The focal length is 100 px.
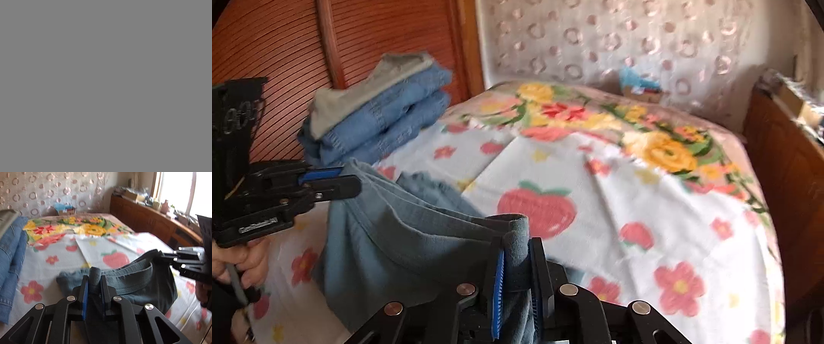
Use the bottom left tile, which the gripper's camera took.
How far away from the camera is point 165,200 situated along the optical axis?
1.251 meters

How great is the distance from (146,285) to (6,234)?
0.293m

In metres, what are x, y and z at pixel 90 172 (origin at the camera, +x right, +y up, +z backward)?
(-0.230, 1.578, -1.429)

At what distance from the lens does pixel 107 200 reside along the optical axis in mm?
1984

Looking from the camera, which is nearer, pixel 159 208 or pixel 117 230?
pixel 117 230

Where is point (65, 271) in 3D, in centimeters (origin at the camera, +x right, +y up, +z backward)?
(-9.1, -3.2, -22.4)

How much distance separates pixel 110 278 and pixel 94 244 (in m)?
0.199

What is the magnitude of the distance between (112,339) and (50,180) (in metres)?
2.018

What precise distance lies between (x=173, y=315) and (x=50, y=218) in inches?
53.64

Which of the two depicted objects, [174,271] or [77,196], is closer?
[174,271]

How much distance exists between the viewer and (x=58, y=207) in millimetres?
1550

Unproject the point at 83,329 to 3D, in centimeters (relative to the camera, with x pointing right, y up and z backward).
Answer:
(-3.3, -11.7, -13.8)

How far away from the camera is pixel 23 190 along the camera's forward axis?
40.80 inches

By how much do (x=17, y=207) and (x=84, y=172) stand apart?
1.363 meters

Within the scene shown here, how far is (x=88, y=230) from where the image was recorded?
0.995 meters

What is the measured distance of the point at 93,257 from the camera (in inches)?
10.99

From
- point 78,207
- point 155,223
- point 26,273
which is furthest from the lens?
point 78,207

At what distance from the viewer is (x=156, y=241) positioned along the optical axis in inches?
17.16

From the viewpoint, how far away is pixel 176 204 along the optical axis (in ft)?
4.252

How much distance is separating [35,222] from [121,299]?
4.134 feet

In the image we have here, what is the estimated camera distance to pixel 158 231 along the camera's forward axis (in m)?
1.326

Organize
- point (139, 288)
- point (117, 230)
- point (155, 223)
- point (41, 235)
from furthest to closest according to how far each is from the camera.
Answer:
point (155, 223) → point (117, 230) → point (41, 235) → point (139, 288)

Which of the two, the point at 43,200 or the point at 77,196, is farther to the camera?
the point at 77,196
